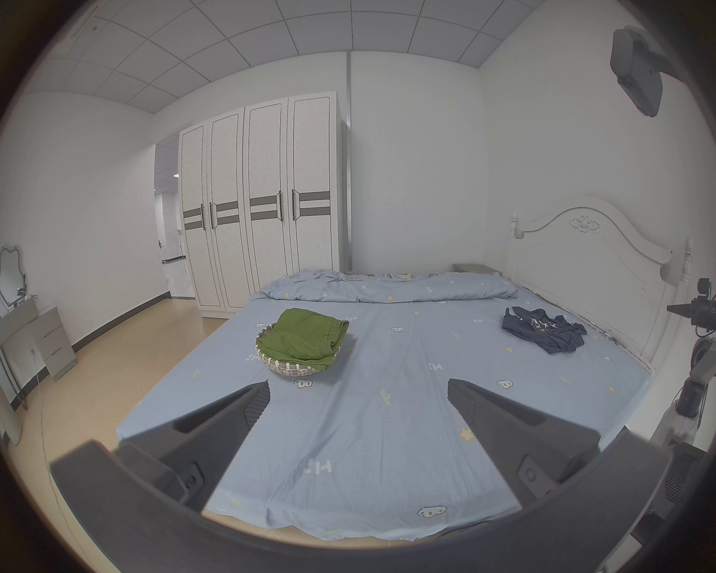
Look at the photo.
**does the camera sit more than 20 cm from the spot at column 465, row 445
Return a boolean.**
True

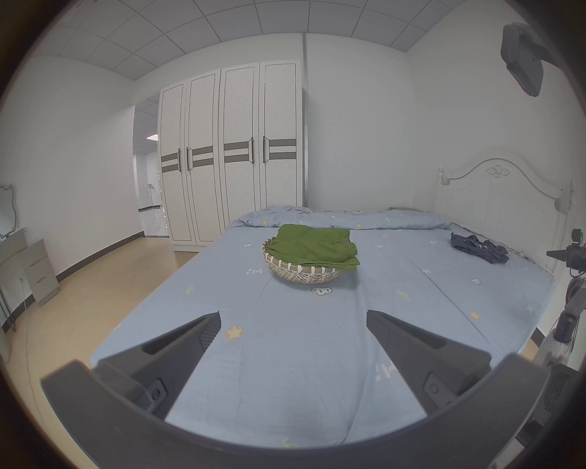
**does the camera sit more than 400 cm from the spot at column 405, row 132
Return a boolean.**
False

